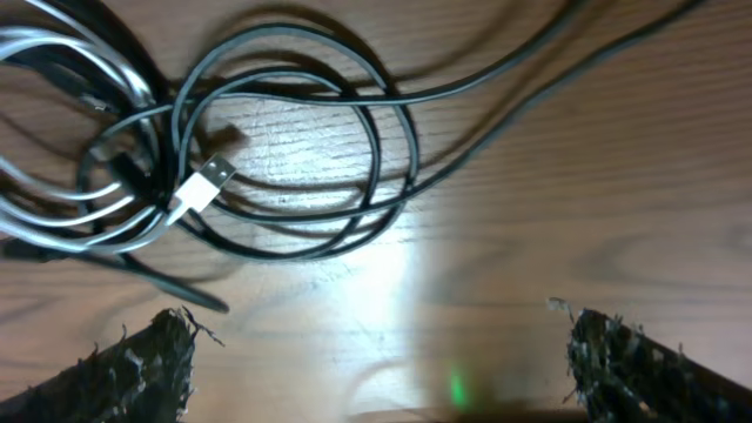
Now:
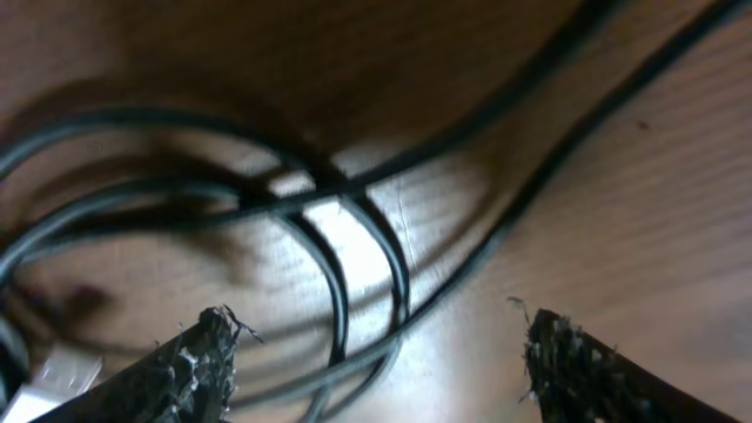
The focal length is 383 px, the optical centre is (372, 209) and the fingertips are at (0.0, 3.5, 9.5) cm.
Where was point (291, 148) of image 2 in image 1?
[378, 70]
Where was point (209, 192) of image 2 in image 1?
[324, 83]
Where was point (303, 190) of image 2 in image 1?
[377, 95]
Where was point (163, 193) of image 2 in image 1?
[297, 78]
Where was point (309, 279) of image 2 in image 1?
[360, 154]
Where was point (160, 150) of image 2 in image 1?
[306, 53]
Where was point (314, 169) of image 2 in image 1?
[385, 86]
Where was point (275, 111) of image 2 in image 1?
[376, 47]
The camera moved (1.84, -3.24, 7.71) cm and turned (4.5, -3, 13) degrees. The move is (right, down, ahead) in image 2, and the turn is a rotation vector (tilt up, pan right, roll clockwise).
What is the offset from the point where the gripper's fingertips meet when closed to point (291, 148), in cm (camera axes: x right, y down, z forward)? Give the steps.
Same point in image 1: (378, 70)
Lens distortion: small
Corrected for the turn = (378, 70) rotated by (-4.5, 3, -13) degrees = (370, 103)
Shift in x = 370 − 291 = 79 px
Pixels from centre = 370 − 372 = -2 px
Depth = (focal length × move right − pixels from centre × move ahead) ÷ shift = (383 × 1.84 − (-2) × 7.71) ÷ 79 = (704.72 − (-15.42)) ÷ 79 = 720.14 ÷ 79 = 9.1 cm
Right of the camera = (x − centre x) × depth ÷ focal length = (291 − 372) × 9.1 ÷ 383 = -1.9 cm
Down from the camera = (y − centre y) × depth ÷ focal length = (148 − 209) × 9.1 ÷ 383 = -1.4 cm
From the fingertips = (right, down, depth) − fingertips = (-1.9, -1.4, 9.1) − (0.0, 3.5, 9.5) = (-1.9, -4.9, -0.4) cm
Between the fingers? no
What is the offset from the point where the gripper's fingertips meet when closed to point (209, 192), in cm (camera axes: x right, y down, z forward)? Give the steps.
Same point in image 1: (324, 83)
Lens distortion: small
Corrected for the turn = (324, 83) rotated by (-4.5, 3, -13) degrees = (322, 127)
Shift in x = 322 − 209 = 113 px
Pixels from centre = 322 − 372 = -50 px
Depth = (focal length × move right − pixels from centre × move ahead) ÷ shift = (383 × 1.84 − (-50) × 7.71) ÷ 113 = (704.72 − (-385.5)) ÷ 113 = 1090.22 ÷ 113 = 9.6 cm
Right of the camera = (x − centre x) × depth ÷ focal length = (209 − 372) × 9.6 ÷ 383 = -4.1 cm
Down from the camera = (y − centre y) × depth ÷ focal length = (192 − 209) × 9.6 ÷ 383 = -0.4 cm
From the fingertips = (right, down, depth) − fingertips = (-4.1, -0.4, 9.6) − (0.0, 3.5, 9.5) = (-4.1, -3.9, 0.1) cm
Between the fingers? no
